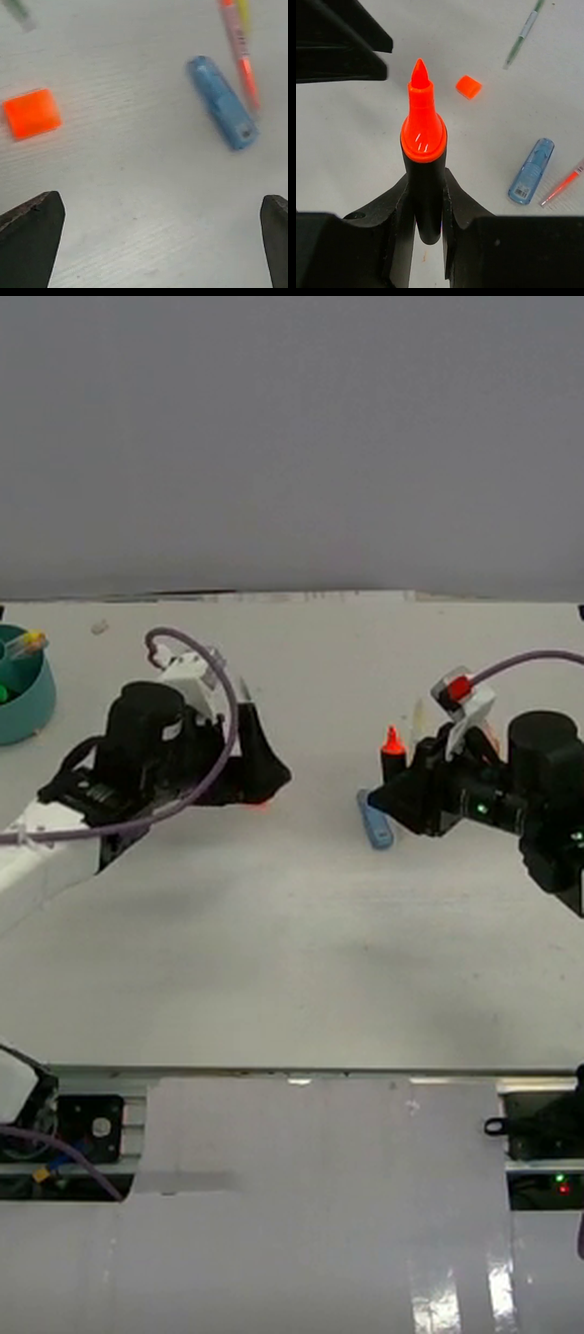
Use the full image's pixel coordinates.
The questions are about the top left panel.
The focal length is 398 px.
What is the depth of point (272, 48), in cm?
37.5
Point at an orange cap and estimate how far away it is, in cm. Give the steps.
Position in the image: (30, 112)
Edge pixels: (5, 123), (57, 105)
Size in pixels = √((57 − 5)² + (123 − 105)²) = 55 px
Actual size ≈ 3.5 cm
Depth = focal length × actual size / size in pixels = 398 × 3.5 / 55 = 25.3 cm
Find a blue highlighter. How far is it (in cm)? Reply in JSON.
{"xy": [219, 103], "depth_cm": 32.7}
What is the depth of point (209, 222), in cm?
33.0
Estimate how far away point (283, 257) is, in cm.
12.0
